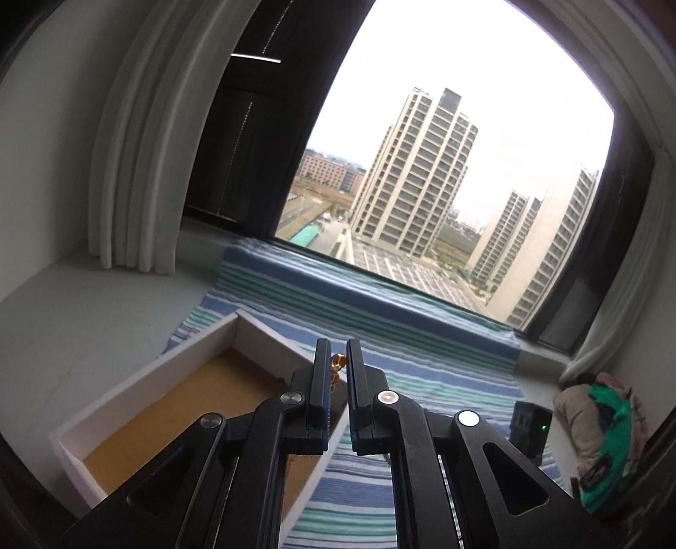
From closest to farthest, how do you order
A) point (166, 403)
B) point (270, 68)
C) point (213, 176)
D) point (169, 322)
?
point (166, 403) → point (169, 322) → point (270, 68) → point (213, 176)

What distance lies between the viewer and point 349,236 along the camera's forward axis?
916mm

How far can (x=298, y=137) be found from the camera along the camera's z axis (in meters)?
0.722

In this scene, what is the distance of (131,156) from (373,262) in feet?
2.895

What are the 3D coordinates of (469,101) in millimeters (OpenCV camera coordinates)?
(464, -618, 657)

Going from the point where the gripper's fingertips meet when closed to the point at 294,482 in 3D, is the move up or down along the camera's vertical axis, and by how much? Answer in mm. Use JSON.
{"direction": "down", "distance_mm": 314}

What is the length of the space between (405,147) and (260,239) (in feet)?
1.909

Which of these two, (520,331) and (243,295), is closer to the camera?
(243,295)

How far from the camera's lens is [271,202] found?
0.812m

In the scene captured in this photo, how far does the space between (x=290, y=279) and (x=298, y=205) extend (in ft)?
0.875

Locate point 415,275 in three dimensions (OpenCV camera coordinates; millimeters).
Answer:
(311, -20, 975)

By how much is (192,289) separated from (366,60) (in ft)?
2.985

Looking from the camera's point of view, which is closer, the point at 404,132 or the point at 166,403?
the point at 166,403

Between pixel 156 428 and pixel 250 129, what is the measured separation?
848 mm

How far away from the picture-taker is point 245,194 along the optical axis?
0.815 metres

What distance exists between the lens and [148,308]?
0.545m

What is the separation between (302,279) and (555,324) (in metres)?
1.382

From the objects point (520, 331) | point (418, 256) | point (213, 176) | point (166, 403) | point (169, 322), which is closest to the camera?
point (166, 403)

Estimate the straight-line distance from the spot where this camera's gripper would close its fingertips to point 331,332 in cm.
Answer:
65.1

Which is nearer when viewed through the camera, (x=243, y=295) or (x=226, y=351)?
(x=226, y=351)

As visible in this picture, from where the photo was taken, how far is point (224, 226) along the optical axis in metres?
0.830

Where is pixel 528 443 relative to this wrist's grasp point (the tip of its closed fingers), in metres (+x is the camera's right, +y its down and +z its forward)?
(0.219, 0.150, 0.058)

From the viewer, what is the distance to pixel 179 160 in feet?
1.812

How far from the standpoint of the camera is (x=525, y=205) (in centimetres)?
82.1

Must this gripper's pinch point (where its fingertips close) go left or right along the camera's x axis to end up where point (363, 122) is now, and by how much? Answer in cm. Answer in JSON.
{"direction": "right", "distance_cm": 9.3}

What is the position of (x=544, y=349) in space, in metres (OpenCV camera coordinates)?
(1.131, 0.375, 1.036)

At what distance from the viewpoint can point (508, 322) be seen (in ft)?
3.500
